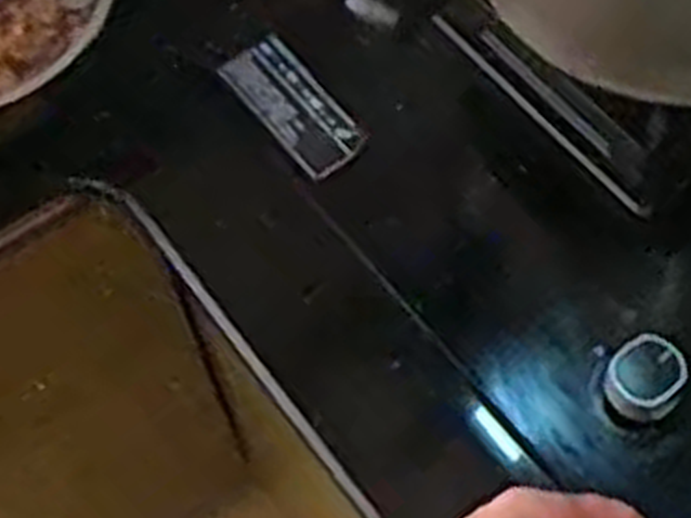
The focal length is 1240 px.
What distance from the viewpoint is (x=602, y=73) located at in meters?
0.647

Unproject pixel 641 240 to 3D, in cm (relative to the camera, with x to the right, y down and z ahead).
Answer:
(16.7, -1.0, 68.7)

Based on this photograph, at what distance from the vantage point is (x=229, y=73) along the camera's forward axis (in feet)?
2.461

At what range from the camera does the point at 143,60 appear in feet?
2.442

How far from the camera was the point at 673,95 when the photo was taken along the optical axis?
656 mm

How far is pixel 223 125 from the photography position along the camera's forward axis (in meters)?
0.755

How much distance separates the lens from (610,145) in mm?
671

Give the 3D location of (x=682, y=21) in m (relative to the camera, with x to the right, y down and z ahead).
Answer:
(0.176, -0.124, 0.633)

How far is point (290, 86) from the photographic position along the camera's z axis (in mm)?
759

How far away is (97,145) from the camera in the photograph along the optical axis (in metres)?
0.771

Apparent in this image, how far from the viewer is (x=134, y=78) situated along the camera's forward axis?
29.54 inches
